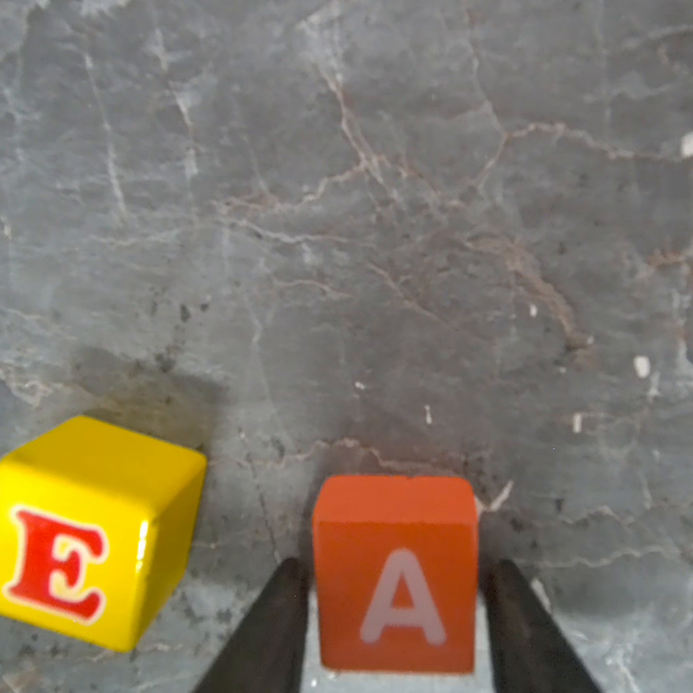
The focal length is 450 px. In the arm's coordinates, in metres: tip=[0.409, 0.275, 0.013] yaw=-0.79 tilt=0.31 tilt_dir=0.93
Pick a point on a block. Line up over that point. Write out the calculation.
Block: pixel (397, 624)
Going straight down, the gripper lands at: (406, 579)
Offset right in the image: about -0.001 m
Offset up in the image: about 0.001 m
Image right, in the arm's axes = (cos(yaw), sin(yaw)) = (cos(-0.79), sin(-0.79)) = (0.704, -0.710)
Image up, in the arm's axes = (-sin(yaw), cos(yaw)) = (0.710, 0.704)
Move = offset right * image right + offset up * image up = -0.001 * (0.704, -0.710) + 0.001 * (0.710, 0.704) = (0.000, 0.001) m
New position = tip + move = (0.409, 0.275) + (0.000, 0.001) = (0.409, 0.276) m
Length of the move = sqrt(0.000^2 + 0.001^2) = 0.001 m
Lined up to begin with (within 0.02 m)? 0.001 < 0.02, so yes
